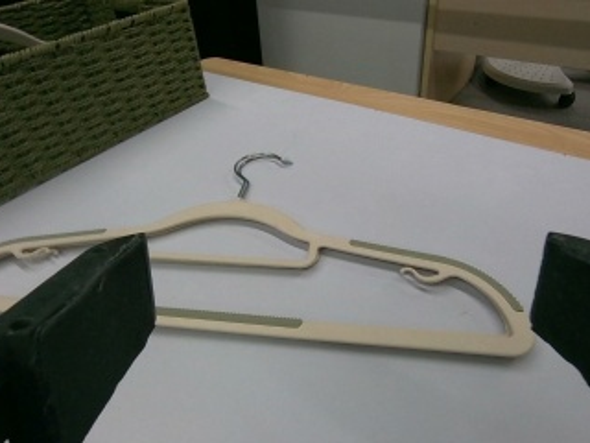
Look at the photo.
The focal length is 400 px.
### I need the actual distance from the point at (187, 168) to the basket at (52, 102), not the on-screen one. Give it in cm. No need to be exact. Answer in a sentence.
The Euclidean distance from the point at (187, 168) to the basket at (52, 102) measures 15 cm.

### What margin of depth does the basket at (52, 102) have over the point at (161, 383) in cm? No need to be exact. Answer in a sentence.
From the viewpoint, the basket at (52, 102) is farther than the point at (161, 383) by approximately 17 cm.

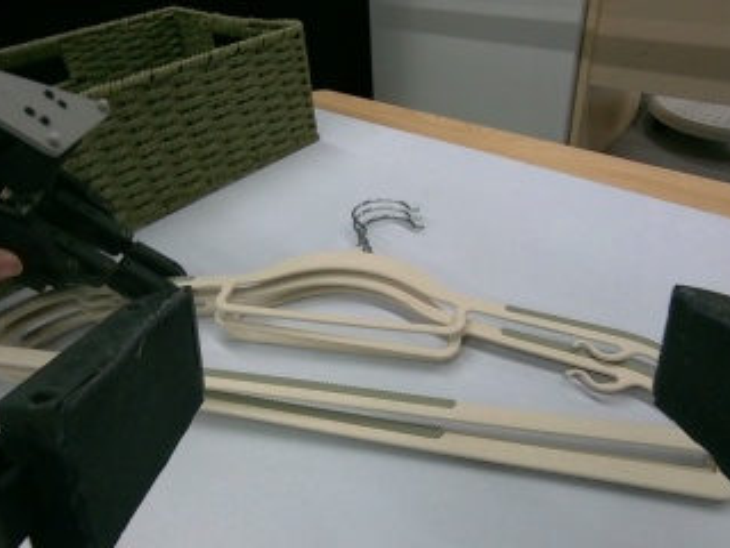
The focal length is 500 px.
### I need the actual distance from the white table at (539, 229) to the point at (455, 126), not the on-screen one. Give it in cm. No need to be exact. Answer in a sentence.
The Euclidean distance from the white table at (539, 229) to the point at (455, 126) measures 26 cm.

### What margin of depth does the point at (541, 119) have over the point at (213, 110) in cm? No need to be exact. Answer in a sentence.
From the viewpoint, the point at (541, 119) is farther than the point at (213, 110) by approximately 106 cm.

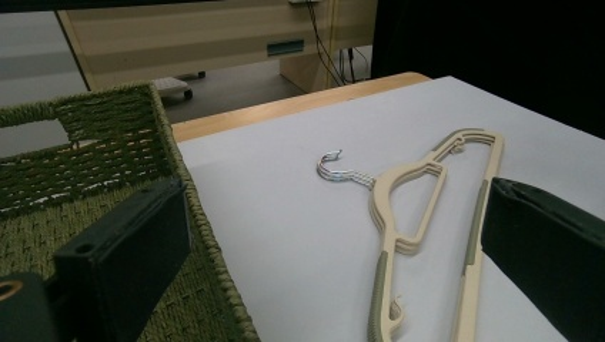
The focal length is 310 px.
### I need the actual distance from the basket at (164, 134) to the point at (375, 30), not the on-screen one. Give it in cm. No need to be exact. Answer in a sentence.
The Euclidean distance from the basket at (164, 134) to the point at (375, 30) measures 152 cm.

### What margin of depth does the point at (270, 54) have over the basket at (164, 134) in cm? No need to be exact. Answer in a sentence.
From the viewpoint, the point at (270, 54) is farther than the basket at (164, 134) by approximately 133 cm.

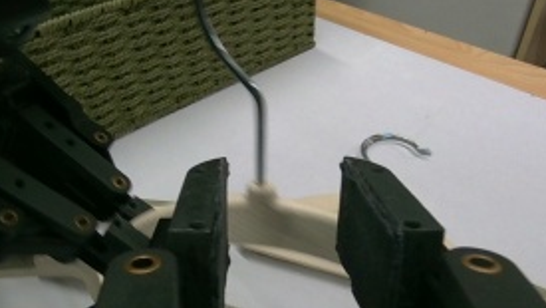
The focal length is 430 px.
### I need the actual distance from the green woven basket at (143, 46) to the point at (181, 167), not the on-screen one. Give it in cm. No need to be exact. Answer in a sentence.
The Euclidean distance from the green woven basket at (143, 46) to the point at (181, 167) measures 11 cm.

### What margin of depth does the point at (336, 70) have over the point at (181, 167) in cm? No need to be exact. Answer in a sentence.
From the viewpoint, the point at (336, 70) is farther than the point at (181, 167) by approximately 11 cm.

